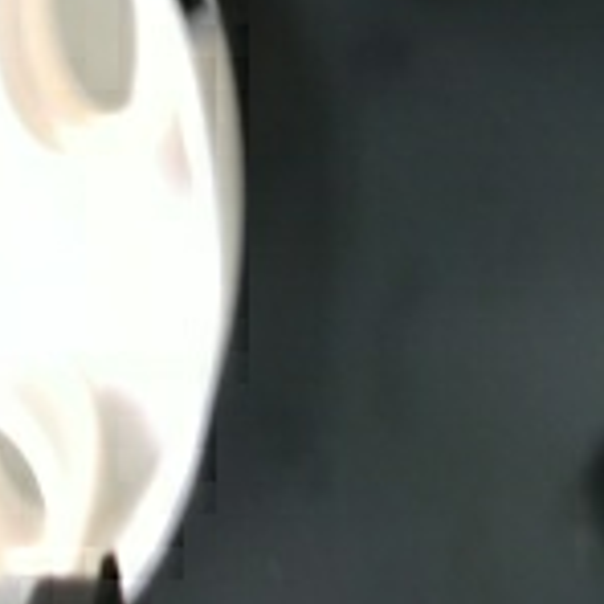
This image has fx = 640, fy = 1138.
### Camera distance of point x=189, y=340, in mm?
Close to 123 mm.

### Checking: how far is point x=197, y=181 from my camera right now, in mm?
It's roughly 117 mm from the lens.

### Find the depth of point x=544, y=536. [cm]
I'd estimate 16.1 cm.

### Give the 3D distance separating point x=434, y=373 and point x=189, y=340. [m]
Just about 0.062 m.

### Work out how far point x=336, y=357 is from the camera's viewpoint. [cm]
Roughly 15.4 cm.

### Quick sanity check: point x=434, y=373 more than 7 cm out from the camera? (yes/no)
yes

